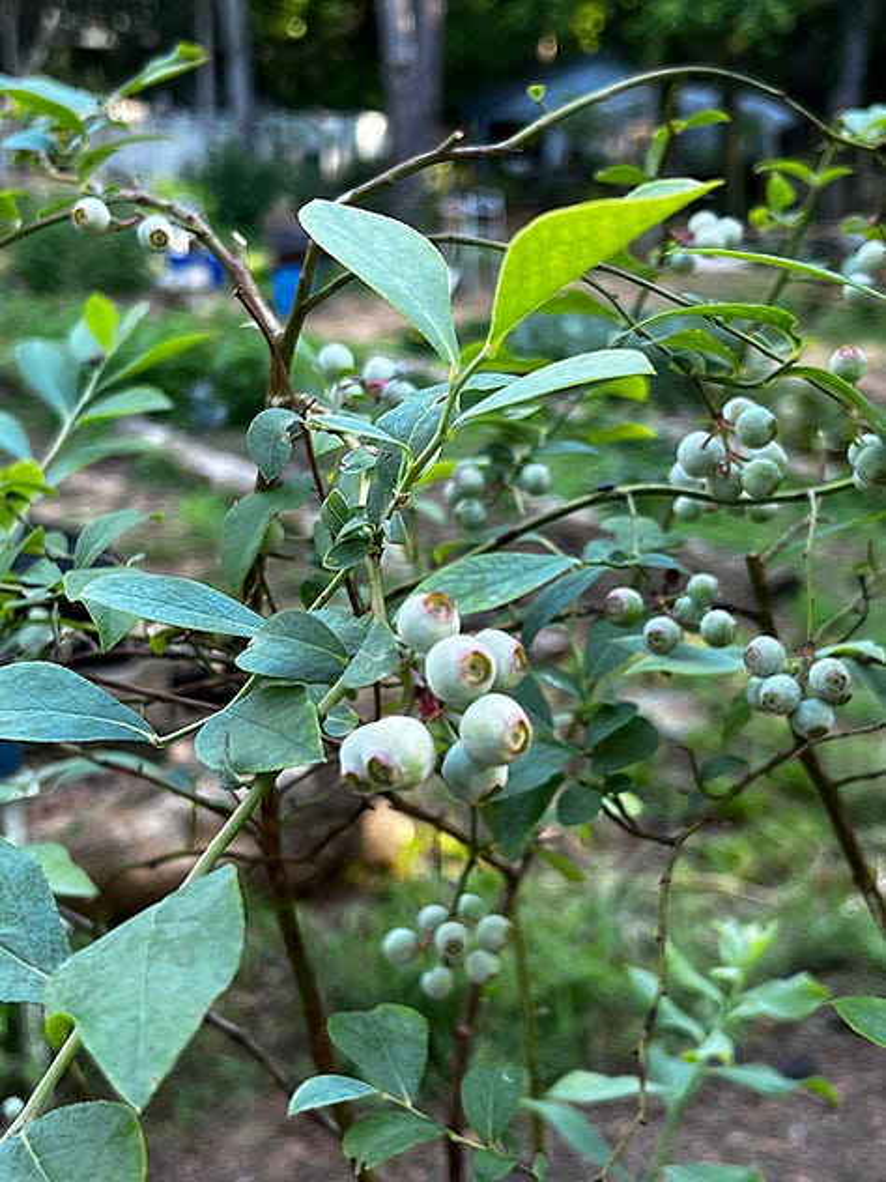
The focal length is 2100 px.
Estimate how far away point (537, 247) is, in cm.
33.0
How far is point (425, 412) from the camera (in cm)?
39.9
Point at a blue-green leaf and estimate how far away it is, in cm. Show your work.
Pixel: (389, 266)
Endpoints: (313, 201), (457, 339)
Span in pixels = √((457 - 313)² + (339 - 201)²) = 199 px
Physical span ≈ 3.5 cm
Depth = focal length · physical span / span in pixels = 2100 · 3.5 / 199 = 36.9 cm
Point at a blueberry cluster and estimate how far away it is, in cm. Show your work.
Pixel: (453, 694)
Endpoints: (408, 788), (483, 629)
Span in pixels = √((483 - 408)² + (788 - 629)²) = 176 px
Physical span ≈ 2.9 cm
Depth = focal length · physical span / span in pixels = 2100 · 2.9 / 176 = 34.6 cm
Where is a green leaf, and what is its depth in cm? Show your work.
Pixel: (152, 982)
Endpoints: (94, 1057), (236, 876)
Span in pixels = √((236 - 94)² + (1057 - 876)²) = 230 px
Physical span ≈ 3.4 cm
Depth = focal length · physical span / span in pixels = 2100 · 3.4 / 230 = 31.0 cm
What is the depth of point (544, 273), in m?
0.336
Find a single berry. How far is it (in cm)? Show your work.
Pixel: (496, 730)
Endpoints: (458, 730), (531, 730)
Span in pixels = 531 - 458 = 73 px
Physical span ≈ 1.2 cm
Depth = focal length · physical span / span in pixels = 2100 · 1.2 / 73 = 34.5 cm
